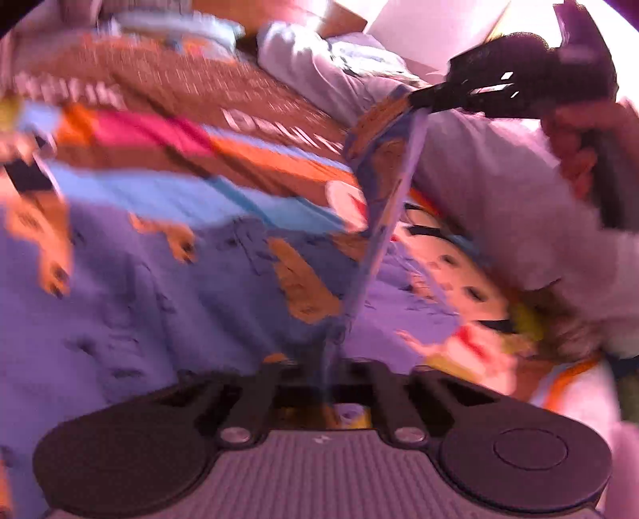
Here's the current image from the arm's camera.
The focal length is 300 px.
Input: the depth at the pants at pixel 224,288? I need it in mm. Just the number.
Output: 160
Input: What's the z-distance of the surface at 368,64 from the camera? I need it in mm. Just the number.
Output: 1105
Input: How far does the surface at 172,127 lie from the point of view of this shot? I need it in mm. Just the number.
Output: 295
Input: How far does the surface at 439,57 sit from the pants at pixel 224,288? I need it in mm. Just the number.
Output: 1683
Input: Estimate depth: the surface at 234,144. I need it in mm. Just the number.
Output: 342
